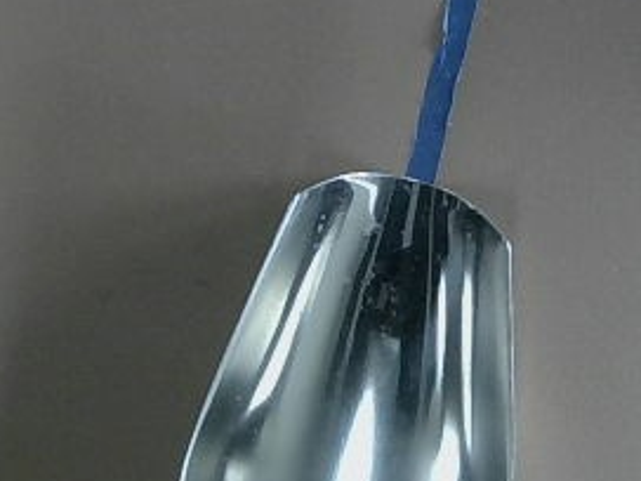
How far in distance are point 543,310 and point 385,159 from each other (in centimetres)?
7.2

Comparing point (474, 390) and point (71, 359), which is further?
point (71, 359)

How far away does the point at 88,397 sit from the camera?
0.372 m

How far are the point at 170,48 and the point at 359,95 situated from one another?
2.53 inches

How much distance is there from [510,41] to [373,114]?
0.168 feet

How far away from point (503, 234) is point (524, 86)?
0.050 metres

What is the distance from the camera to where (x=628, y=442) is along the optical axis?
35.8 centimetres

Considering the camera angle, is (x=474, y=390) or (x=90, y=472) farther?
(x=90, y=472)

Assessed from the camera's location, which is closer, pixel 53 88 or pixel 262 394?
pixel 262 394

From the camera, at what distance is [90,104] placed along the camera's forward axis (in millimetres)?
366

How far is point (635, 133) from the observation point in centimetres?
35.2

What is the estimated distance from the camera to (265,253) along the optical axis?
364 mm

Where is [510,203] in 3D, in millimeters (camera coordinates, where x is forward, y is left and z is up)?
(357, -63, 12)

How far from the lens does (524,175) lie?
0.356m

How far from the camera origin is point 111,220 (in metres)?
0.368

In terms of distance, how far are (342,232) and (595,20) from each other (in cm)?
10.9

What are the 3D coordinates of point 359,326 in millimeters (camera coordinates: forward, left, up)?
(340, -12, -27)

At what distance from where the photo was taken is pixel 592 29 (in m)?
0.351

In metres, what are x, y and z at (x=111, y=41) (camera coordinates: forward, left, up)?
(0.364, 0.069, 0.066)

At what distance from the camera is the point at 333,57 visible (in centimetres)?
35.9

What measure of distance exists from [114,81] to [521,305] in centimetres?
15.4
